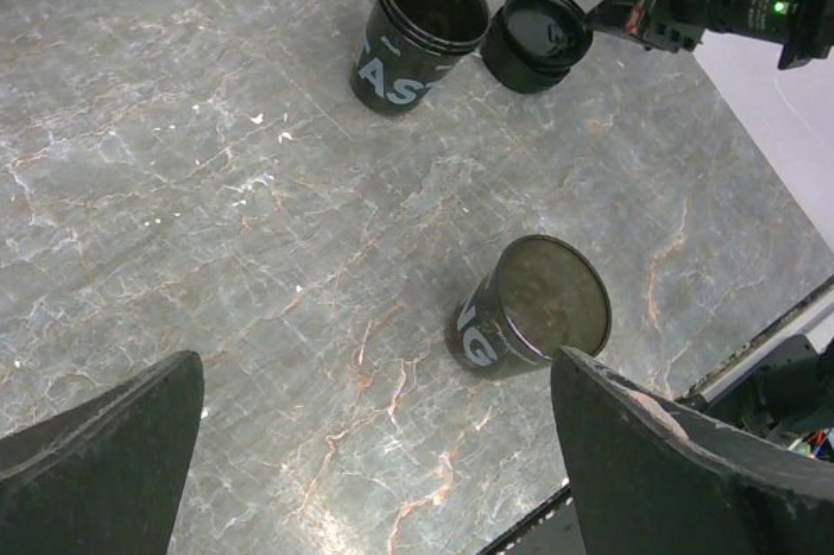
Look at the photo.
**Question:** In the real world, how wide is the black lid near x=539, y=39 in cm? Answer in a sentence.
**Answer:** The real width of the black lid near x=539, y=39 is roughly 11.1 centimetres.

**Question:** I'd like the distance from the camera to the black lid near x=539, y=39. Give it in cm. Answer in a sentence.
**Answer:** The black lid near x=539, y=39 is at a depth of 57.5 centimetres.

